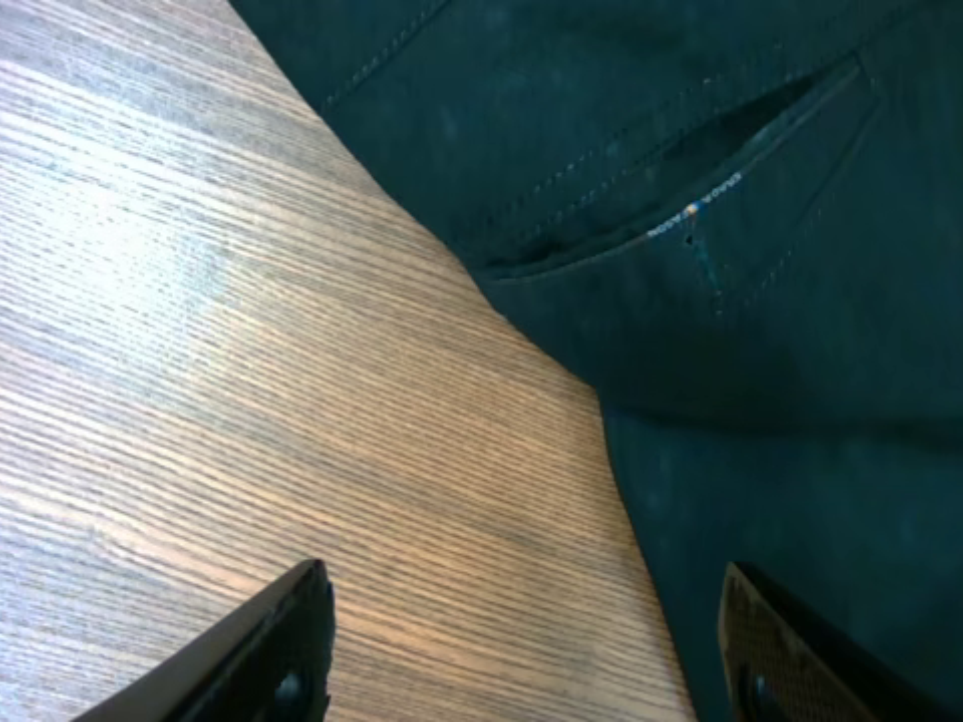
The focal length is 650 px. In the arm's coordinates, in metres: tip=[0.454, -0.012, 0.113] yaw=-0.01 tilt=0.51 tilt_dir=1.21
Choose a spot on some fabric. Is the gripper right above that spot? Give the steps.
Fabric: at (805, 209)
Going straight down, the gripper lands at: (457, 471)
Error right in the image ≈ 0.076 m
Error up in the image ≈ 0.074 m
Image right, in the arm's axes = (cos(yaw), sin(yaw)) = (cos(-0.01), sin(-0.01)) = (1.000, -0.010)
Image up, in the arm's axes = (-sin(yaw), cos(yaw)) = (0.010, 1.000)
Move = error right · image right + error up · image up = 0.076 · (1.000, -0.010) + 0.074 · (0.010, 1.000) = (0.077, 0.073) m
New position = tip + move = (0.454, -0.012) + (0.077, 0.073) = (0.531, 0.061) m
Length of the move = √(0.077² + 0.073²) = 0.106 m
Lined up (within 0.02 m)? 0.106 ≥ 0.02, so no
